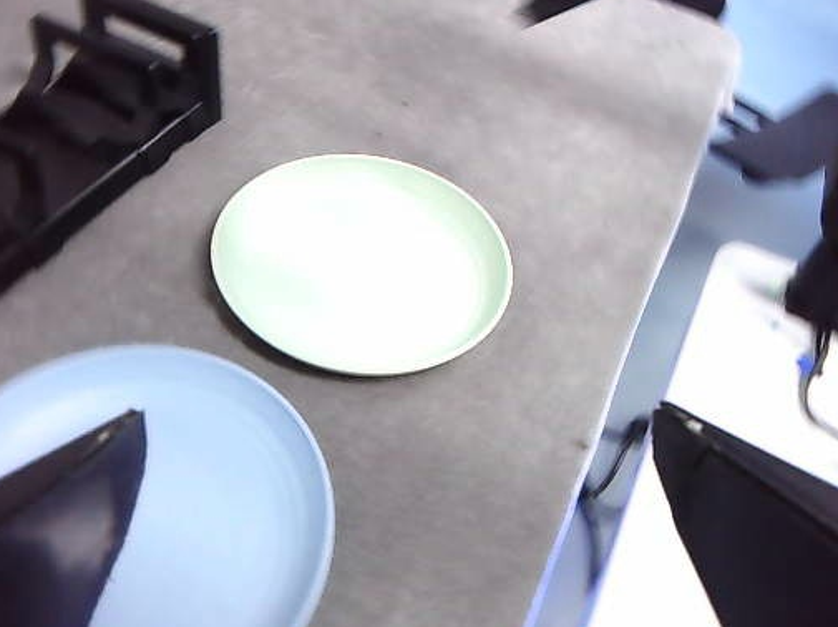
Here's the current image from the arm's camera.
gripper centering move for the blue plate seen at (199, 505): left: 10 cm, down: 17 cm
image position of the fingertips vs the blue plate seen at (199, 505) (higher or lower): higher
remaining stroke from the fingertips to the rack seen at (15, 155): 33 cm
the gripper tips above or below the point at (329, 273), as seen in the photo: below
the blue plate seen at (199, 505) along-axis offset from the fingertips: 21 cm
